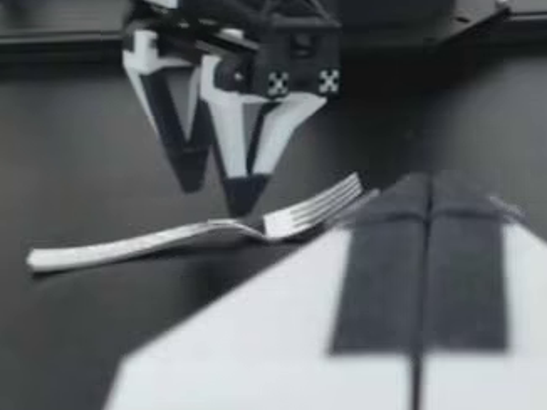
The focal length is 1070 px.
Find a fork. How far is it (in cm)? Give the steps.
Pixel: (291, 222)
Edges: (40, 273), (360, 198)
Size in pixels = √((360 - 40)² + (273 - 198)²) = 329 px
True size ≈ 18.9 cm
Depth = focal length × true size / size in pixels = 1070 × 18.9 / 329 = 61.5 cm
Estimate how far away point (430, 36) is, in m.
0.789
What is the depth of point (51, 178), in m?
0.685
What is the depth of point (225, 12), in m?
0.538
